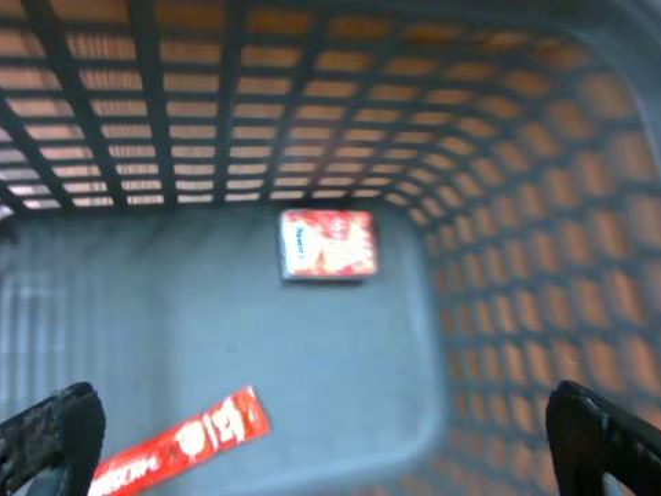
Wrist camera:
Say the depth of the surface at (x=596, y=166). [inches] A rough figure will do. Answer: 10 inches.
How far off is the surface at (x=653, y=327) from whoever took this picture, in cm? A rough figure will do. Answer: 22 centimetres.
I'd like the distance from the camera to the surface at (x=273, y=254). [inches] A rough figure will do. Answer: 15 inches.
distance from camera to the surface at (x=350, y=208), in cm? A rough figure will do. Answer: 39 centimetres.
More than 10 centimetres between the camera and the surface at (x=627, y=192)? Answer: Yes.
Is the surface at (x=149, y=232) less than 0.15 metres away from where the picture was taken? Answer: No.
